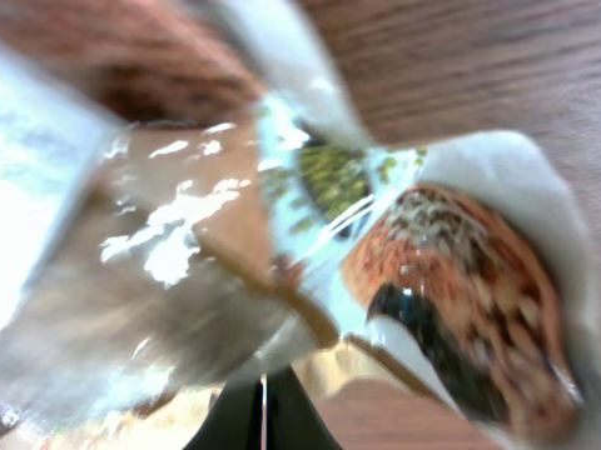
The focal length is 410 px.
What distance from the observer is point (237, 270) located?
0.261 feet

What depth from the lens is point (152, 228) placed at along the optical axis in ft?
0.24

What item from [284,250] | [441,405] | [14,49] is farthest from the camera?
[441,405]

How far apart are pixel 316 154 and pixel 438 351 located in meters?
0.06

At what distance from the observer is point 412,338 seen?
0.310 ft

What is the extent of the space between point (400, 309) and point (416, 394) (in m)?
0.05

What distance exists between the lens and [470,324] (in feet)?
0.29

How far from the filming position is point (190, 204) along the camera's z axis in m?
0.07

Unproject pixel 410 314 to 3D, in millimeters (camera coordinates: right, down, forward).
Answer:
(24, 20, 92)

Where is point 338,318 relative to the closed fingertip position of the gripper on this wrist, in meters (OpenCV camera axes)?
(0.017, -0.013, 0.001)

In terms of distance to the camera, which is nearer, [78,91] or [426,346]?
[78,91]

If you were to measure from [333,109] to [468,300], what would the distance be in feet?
0.17

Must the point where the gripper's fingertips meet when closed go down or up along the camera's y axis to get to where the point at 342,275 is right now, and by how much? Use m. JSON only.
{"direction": "up", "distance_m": 0.024}

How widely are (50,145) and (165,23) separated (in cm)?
2.8

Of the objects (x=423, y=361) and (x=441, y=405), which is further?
(x=441, y=405)

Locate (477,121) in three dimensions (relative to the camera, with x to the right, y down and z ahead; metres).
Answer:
(0.027, -0.016, 0.065)

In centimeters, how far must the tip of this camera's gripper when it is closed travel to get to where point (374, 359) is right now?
3.1

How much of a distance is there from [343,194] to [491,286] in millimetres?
37

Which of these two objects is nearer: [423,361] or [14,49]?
[14,49]

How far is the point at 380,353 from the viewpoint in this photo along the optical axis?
0.10 metres

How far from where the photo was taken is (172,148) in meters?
0.07

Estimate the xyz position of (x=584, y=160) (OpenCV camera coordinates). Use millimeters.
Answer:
(45, -10, 69)

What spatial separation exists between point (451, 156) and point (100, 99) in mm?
57

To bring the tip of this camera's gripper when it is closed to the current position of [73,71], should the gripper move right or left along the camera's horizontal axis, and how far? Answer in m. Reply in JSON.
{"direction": "left", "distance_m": 0.026}

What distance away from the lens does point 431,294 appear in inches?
3.44

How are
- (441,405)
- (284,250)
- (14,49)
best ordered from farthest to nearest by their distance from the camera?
(441,405) → (284,250) → (14,49)

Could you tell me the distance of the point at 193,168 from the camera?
0.222 feet
